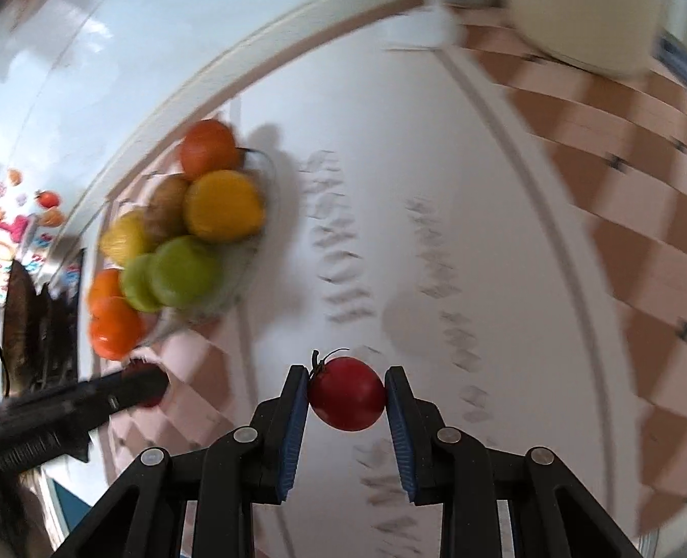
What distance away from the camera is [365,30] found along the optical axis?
0.276 meters

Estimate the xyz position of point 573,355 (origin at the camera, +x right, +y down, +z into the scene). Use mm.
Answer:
(129, 41, 139)

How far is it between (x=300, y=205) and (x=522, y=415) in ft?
0.699

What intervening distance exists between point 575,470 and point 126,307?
367mm

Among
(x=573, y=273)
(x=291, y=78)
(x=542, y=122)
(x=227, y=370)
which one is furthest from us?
(x=291, y=78)

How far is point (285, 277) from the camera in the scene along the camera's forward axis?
231mm

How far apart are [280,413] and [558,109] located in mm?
260

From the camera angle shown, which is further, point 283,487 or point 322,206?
point 322,206

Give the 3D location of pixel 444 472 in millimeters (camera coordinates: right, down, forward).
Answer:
(24, 45, 61)

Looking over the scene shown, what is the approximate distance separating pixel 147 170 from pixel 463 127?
441mm

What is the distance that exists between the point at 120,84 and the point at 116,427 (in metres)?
0.463

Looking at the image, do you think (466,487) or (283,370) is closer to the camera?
(466,487)

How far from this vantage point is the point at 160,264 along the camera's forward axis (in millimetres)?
212

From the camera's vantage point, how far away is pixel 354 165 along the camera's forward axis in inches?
9.09

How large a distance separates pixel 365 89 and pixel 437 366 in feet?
0.780

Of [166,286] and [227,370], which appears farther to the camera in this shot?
[227,370]

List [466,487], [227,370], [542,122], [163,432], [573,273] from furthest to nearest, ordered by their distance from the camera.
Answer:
[163,432] → [227,370] → [542,122] → [573,273] → [466,487]

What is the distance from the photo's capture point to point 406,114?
0.733 ft

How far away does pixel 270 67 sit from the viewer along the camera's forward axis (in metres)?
0.326

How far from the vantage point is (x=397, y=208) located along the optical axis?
20.7cm

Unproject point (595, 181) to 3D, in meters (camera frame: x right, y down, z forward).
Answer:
(0.165, -0.067, 0.151)

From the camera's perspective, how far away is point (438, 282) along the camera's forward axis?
184 mm

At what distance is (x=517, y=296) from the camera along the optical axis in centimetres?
16.1
